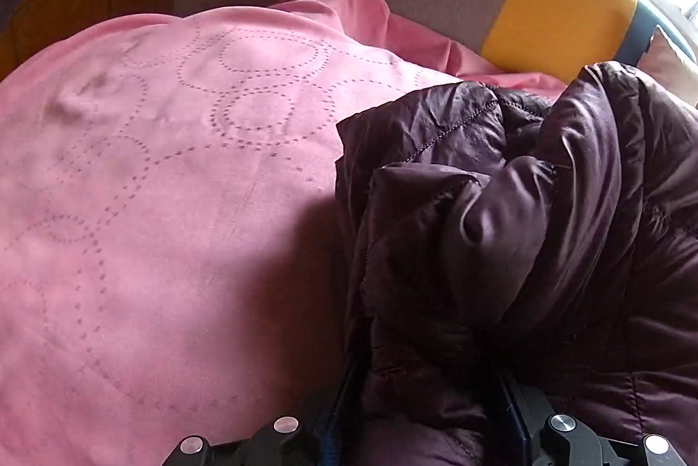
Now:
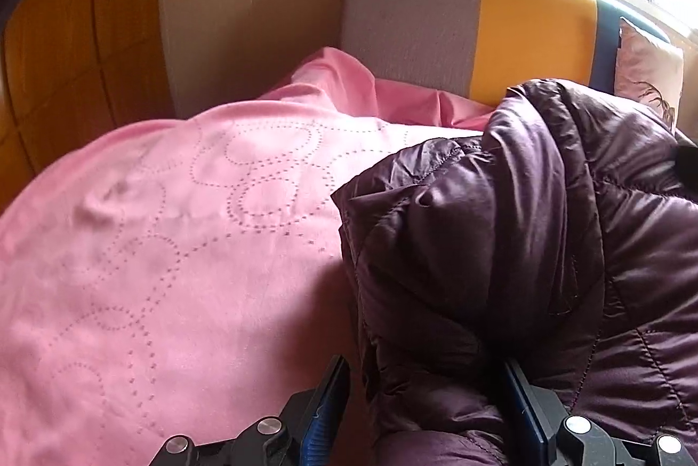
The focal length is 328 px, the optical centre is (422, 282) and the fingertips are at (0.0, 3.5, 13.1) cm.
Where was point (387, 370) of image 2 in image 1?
[381, 351]
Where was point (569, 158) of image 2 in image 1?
[627, 178]
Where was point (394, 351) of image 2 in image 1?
[393, 336]
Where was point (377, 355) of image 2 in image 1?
[371, 331]
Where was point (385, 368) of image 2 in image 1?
[379, 348]
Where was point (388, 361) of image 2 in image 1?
[384, 342]
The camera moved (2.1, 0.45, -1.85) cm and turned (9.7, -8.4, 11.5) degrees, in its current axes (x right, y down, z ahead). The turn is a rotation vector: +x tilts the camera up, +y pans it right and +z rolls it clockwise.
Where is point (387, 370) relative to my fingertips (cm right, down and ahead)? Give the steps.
Match in image 1: (381, 351)
Lens distortion: small
With the camera's turn undone = (381, 351) rotated by (-9.7, 8.4, -11.5) degrees = (449, 413)
Parallax in x = 449 - 387 = 62 px
Pixels from centre = 449 - 422 = 27 px
Depth = (focal length × move right - pixels from centre × move ahead) / parallax = (328 × 2.1 - 27 × (-1.85)) / 62 = (688.8 - (-49.95)) / 62 = 738.75 / 62 = 11.9 cm
Right of the camera = (x - centre x) × depth / focal length = (387 - 422) × 11.9 / 328 = -1.3 cm
Down from the camera = (y - centre y) × depth / focal length = (370 - 282) × 11.9 / 328 = 3.2 cm
From the fingertips = (right, down, depth) - fingertips = (-1.3, 3.2, 11.9) - (0.0, 3.5, 13.1) = (-1.3, -0.3, -1.2) cm
Between the fingers? yes
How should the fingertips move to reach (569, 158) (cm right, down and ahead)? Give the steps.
Match in image 1: (627, 178)
Lens distortion: too large to triangulate
Estimated depth ≈ 12.4 cm
Right of the camera ≈ 6.3 cm
Down from the camera ≈ -5.3 cm
From the fingertips = (right, down, depth) - fingertips = (6.3, -5.3, 12.4) - (0.0, 3.5, 13.1) = (6.3, -8.8, -0.7) cm
Between the fingers? no
